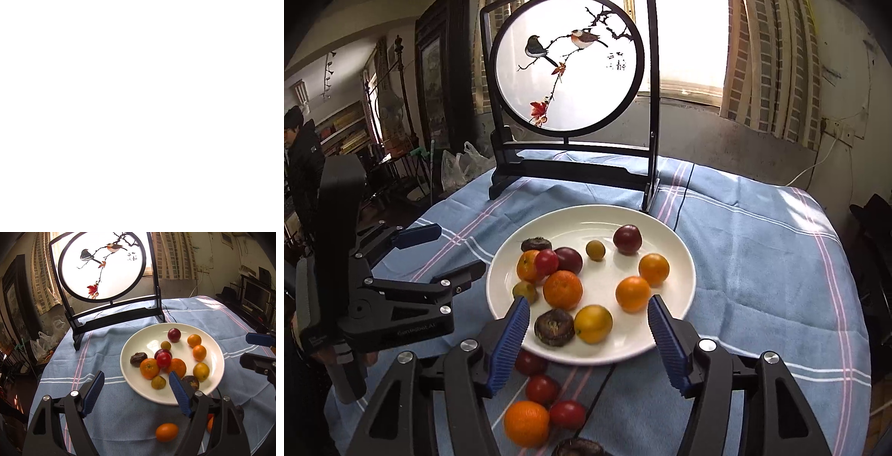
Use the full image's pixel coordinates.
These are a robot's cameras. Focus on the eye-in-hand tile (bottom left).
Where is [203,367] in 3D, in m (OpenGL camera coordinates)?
(0.132, -0.042, -0.176)

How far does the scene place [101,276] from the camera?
281 millimetres

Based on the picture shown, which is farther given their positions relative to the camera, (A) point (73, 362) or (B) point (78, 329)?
(B) point (78, 329)

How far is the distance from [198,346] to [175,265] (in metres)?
0.821

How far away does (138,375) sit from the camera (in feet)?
0.740

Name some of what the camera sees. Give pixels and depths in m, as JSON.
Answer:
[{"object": "oval orange kumquat", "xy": [167, 432], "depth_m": 0.116}]

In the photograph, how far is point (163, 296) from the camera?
3.305 feet

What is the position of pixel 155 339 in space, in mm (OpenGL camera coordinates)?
(57, 17, -312)

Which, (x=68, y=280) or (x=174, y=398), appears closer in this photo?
(x=174, y=398)

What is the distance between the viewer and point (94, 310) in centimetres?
34.8

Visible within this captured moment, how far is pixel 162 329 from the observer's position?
325 mm

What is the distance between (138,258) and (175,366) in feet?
1.139

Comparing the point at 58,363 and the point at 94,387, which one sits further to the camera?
the point at 58,363

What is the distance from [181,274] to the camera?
719 mm

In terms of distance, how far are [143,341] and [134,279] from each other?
216 millimetres

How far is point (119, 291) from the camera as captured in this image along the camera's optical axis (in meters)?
0.327

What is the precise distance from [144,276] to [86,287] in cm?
78.3

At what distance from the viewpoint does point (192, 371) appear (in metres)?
0.214
